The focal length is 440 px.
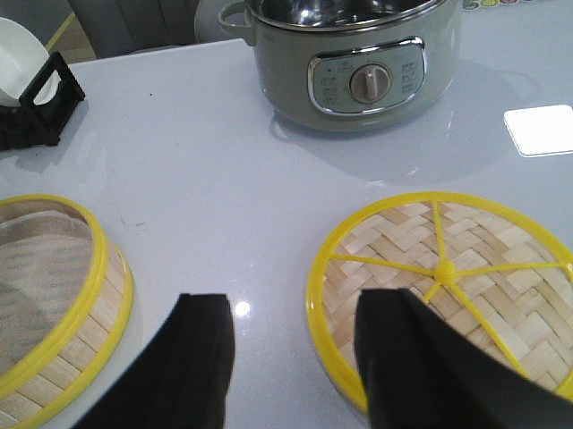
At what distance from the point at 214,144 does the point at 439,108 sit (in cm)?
28.3

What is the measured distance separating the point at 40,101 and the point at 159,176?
0.218m

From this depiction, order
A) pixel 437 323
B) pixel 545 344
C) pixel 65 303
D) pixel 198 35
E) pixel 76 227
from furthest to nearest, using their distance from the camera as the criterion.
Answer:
pixel 198 35 > pixel 76 227 > pixel 65 303 > pixel 545 344 > pixel 437 323

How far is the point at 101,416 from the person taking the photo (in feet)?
0.219

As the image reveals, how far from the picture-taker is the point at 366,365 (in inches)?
3.63

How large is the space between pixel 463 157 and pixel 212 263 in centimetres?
29.0

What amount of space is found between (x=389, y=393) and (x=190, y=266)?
1.258ft

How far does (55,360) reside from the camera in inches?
13.24

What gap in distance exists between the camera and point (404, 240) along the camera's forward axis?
0.380 metres

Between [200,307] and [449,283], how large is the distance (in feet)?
0.926

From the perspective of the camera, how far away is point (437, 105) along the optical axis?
547 millimetres

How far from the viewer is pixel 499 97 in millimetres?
538

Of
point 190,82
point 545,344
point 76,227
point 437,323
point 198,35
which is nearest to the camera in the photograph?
point 437,323

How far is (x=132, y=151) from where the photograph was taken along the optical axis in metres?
0.584

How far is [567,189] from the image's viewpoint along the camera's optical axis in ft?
1.410

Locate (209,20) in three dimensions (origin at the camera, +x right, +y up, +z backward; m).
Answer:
(-0.132, 0.332, -0.799)

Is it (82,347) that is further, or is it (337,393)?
(82,347)

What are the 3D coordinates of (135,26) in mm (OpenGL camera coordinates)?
(-476, 573, -1431)

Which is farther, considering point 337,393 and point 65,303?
point 65,303

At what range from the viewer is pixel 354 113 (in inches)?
18.64

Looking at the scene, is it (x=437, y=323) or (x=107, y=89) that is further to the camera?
(x=107, y=89)

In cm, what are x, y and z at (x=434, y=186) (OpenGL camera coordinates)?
(15.7, 1.9, -46.0)

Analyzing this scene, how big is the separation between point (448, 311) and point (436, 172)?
19.0 centimetres
